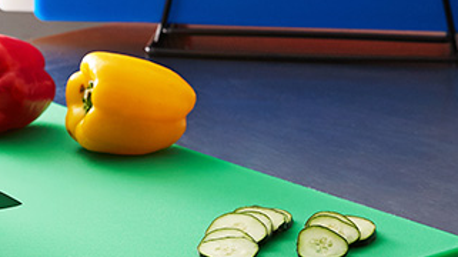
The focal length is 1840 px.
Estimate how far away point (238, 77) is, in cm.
174.5
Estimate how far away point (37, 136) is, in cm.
147.8
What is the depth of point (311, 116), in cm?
160.2
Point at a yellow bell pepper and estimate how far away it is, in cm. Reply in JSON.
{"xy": [126, 104], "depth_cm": 143.1}
